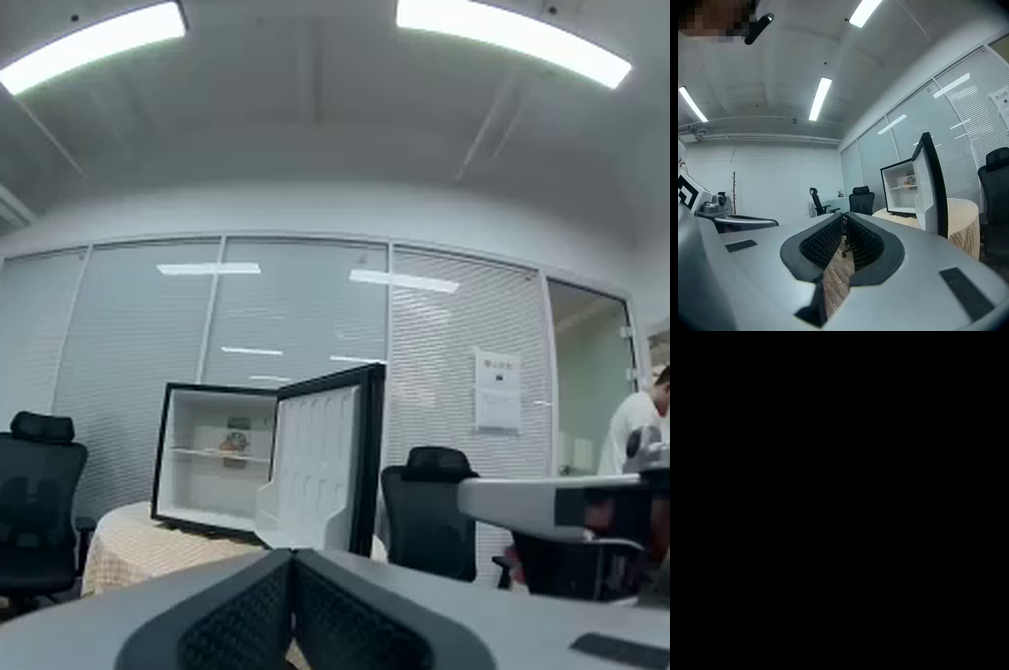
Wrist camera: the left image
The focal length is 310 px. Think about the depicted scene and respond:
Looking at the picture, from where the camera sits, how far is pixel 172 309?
72.85 inches

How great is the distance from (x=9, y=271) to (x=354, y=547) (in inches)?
132.61

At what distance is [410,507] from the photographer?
1.294 metres

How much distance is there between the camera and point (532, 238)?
7.430 feet

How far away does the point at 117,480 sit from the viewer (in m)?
1.436

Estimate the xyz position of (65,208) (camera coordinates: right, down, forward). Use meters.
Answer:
(-2.281, -1.252, 2.136)

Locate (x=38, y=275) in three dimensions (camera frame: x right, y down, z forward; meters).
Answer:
(-2.356, -0.610, 1.909)

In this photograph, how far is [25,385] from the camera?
5.188 feet

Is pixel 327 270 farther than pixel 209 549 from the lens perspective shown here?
Yes

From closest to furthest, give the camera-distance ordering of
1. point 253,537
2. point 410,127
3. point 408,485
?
point 253,537, point 408,485, point 410,127

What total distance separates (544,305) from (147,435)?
2.726 m

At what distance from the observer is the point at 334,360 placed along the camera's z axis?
1797 mm

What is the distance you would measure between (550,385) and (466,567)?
1282 millimetres

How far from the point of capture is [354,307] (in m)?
1.930

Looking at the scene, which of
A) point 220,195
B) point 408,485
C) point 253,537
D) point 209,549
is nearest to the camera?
point 209,549

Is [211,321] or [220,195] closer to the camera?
[211,321]

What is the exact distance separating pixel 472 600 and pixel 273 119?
10.281ft

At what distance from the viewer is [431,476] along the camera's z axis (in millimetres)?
1380

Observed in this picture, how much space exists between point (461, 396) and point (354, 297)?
87.0cm

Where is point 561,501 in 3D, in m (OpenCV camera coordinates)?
(0.115, 0.075, 0.127)

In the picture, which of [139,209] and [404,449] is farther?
[139,209]

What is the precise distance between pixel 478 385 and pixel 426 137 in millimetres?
2067

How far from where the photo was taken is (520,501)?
0.455 feet
